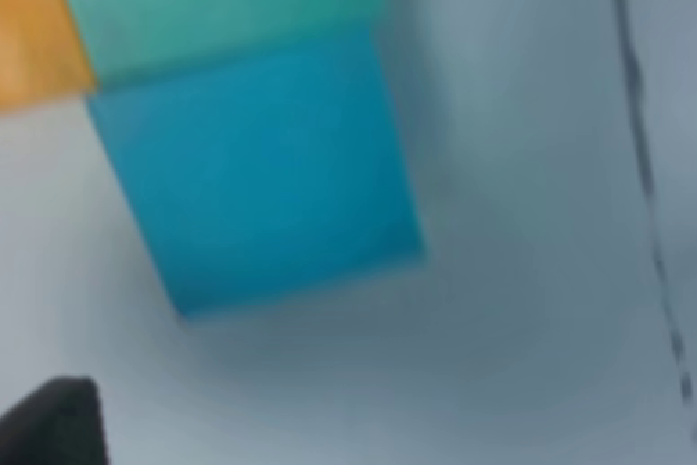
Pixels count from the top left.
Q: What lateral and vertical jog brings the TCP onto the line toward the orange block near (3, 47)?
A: left 5.1 cm, up 4.8 cm
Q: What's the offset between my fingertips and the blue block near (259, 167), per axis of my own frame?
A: left 1.8 cm, up 3.0 cm, forward 1.6 cm
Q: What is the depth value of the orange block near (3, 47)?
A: about 11.3 cm
